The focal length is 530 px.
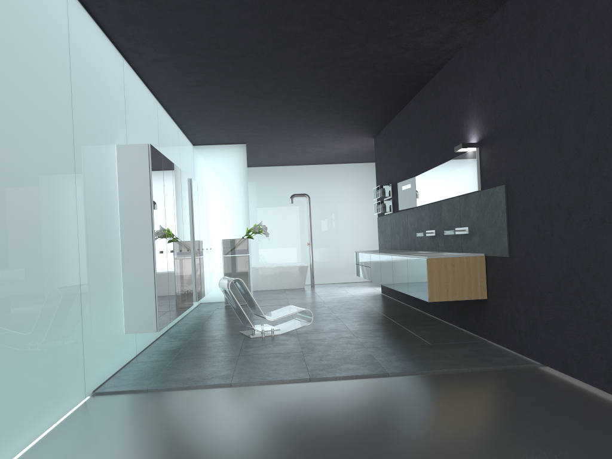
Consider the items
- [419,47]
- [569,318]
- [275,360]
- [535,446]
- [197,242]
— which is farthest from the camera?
[197,242]

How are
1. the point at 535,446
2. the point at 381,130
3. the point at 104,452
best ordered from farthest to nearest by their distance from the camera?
the point at 381,130, the point at 104,452, the point at 535,446

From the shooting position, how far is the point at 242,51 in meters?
6.71

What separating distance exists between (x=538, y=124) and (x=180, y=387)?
14.0 feet

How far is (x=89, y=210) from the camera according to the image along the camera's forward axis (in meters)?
5.20

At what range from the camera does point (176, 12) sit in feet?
18.2

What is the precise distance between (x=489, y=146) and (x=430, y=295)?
6.24 ft

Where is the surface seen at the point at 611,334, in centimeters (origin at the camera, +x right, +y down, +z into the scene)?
(239, 74, 415)

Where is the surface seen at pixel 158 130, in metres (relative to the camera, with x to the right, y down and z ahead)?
(-2.42, -1.81, 8.66)

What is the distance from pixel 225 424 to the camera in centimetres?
401

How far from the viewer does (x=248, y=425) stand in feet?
13.0

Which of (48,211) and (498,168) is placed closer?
(48,211)

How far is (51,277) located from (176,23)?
10.4 ft

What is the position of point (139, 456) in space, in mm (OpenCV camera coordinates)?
(-1082, 1404, 3446)

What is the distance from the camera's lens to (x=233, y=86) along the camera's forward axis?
8203 millimetres

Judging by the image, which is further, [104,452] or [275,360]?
[275,360]

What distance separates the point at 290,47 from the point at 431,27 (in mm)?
1736

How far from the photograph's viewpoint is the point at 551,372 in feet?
16.6

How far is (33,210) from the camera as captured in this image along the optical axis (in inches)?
156

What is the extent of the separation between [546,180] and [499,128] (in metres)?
1.19

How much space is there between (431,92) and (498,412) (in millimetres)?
5697

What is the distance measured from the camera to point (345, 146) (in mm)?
13766
